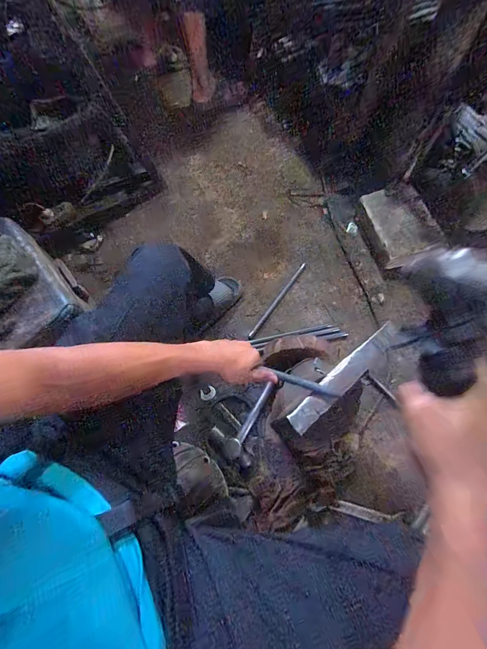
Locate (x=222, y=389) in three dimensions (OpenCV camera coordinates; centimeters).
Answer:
(-6.5, 19.8, 93.3)

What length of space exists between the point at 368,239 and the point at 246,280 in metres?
0.464

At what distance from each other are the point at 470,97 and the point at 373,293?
63.4 centimetres

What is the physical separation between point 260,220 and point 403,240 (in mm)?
509

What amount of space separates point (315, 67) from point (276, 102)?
0.161m

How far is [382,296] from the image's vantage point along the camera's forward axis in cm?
103.6

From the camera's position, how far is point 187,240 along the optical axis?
1.148 metres

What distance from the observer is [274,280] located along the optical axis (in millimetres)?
1073

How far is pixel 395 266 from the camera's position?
1051 mm

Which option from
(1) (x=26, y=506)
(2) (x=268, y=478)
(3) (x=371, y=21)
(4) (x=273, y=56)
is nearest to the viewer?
(1) (x=26, y=506)

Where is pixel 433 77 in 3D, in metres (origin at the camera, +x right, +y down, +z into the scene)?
(0.593, -0.770, 0.959)

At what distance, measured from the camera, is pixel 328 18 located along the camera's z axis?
981 millimetres

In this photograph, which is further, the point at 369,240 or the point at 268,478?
the point at 369,240

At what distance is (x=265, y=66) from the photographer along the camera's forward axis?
1.100m

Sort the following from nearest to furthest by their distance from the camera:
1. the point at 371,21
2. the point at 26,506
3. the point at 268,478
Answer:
the point at 26,506, the point at 268,478, the point at 371,21

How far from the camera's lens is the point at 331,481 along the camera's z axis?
0.811 metres

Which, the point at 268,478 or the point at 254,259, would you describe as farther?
the point at 254,259

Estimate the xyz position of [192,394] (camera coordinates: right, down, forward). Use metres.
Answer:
(-0.155, 0.213, 0.937)

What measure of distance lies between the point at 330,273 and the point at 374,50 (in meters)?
0.715

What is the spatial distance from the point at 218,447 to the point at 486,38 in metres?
1.364

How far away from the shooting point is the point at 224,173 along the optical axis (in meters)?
1.226

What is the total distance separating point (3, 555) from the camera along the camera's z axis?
22.6 cm

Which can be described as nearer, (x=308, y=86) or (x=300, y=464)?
(x=300, y=464)
